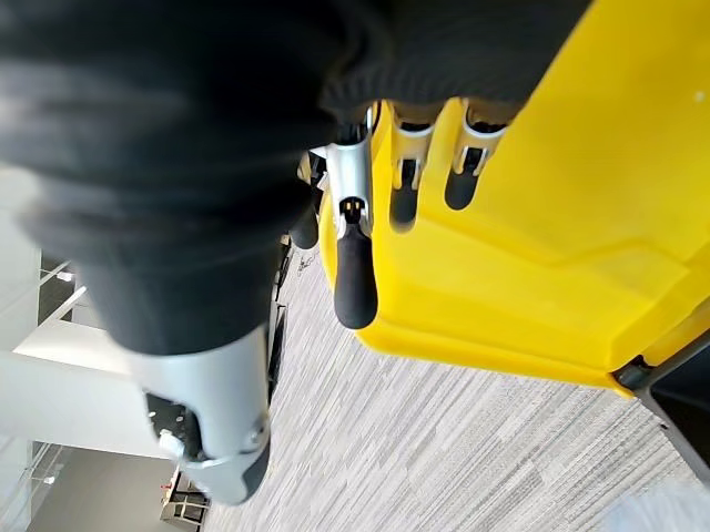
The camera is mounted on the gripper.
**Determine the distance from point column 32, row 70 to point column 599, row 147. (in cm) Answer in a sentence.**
Taking depth into account, point column 32, row 70 and point column 599, row 147 are 23.7 cm apart.

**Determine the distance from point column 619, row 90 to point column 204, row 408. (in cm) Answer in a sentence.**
Taking depth into account, point column 619, row 90 and point column 204, row 408 are 23.7 cm apart.

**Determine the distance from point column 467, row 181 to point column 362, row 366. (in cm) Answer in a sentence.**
Taking depth into account, point column 467, row 181 and point column 362, row 366 are 128.0 cm apart.

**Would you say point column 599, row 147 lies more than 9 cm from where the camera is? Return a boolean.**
true

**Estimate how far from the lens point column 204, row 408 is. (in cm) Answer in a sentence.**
The estimated depth of point column 204, row 408 from the camera is 8.3 cm.

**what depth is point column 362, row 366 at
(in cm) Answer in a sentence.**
The depth at point column 362, row 366 is 136.8 cm.

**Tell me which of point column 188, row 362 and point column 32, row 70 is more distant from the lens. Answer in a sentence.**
Given point column 188, row 362 and point column 32, row 70, the farther one from the lens is point column 188, row 362.

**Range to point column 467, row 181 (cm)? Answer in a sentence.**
The range from the camera to point column 467, row 181 is 14.3 cm.

